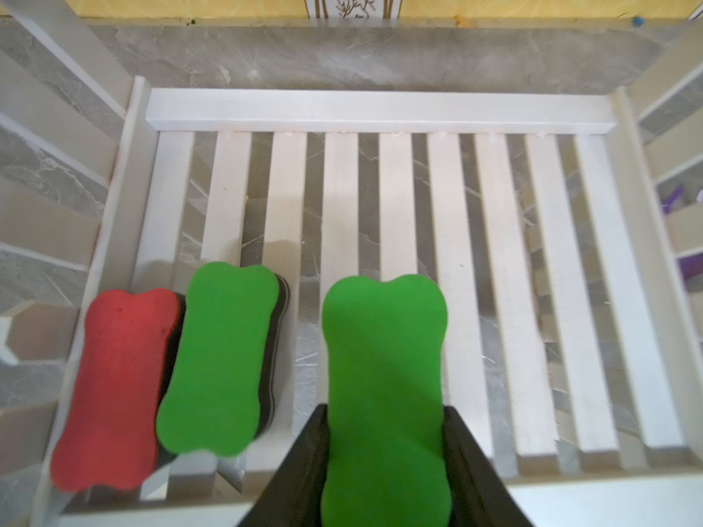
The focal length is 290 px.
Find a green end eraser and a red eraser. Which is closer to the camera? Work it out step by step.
Green end eraser: at (385, 321), depth ≈ 8.5 cm
Red eraser: at (107, 447), depth ≈ 11.0 cm
Comparison: 8.5 < 11.0
Answer: green end eraser
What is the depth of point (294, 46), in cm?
35.9
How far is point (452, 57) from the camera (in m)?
0.369
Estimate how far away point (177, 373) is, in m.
0.118
